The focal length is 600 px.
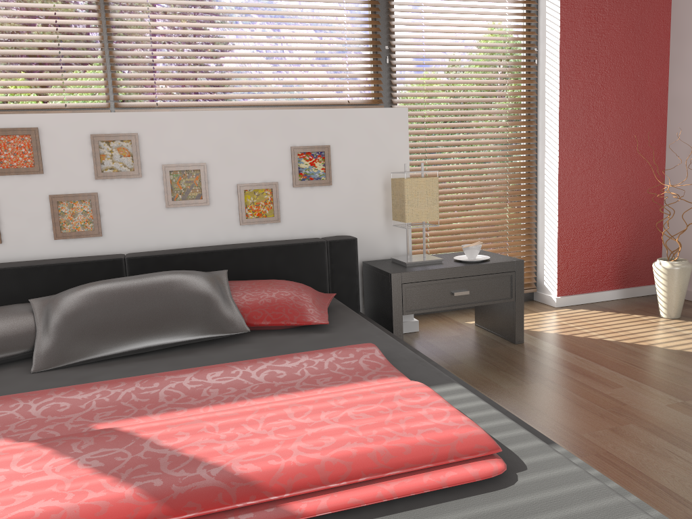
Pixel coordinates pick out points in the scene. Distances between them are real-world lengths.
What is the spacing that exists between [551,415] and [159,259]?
1739 mm

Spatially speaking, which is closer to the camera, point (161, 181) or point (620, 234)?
point (161, 181)

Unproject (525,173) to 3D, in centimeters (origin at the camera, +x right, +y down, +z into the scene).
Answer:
(111, -53, 371)

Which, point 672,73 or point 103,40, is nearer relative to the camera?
point 103,40

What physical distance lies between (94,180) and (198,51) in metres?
0.89

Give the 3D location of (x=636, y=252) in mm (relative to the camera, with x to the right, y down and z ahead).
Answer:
(1852, -45, 3816)

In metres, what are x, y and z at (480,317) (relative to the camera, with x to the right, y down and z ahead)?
(0.74, 0.32, 3.29)

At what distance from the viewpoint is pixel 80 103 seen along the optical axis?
291 cm

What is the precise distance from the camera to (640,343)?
291cm

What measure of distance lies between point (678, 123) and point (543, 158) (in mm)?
849

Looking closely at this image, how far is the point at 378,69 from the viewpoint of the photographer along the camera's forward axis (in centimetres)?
332

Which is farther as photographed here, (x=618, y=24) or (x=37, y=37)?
(x=618, y=24)

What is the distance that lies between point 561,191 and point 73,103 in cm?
271

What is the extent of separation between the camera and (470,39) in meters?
3.45

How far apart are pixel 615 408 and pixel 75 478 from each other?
6.01 ft

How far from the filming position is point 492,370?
2.63 m

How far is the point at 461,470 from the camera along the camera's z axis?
1157 mm

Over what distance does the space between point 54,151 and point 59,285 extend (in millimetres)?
597

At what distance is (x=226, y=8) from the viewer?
10.2 feet

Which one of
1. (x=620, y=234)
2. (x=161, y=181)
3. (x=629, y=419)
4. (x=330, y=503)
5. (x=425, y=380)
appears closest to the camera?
(x=330, y=503)

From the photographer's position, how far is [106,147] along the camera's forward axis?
270cm

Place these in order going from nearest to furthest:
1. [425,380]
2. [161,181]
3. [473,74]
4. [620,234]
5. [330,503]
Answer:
[330,503]
[425,380]
[161,181]
[473,74]
[620,234]

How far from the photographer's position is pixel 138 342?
203 cm
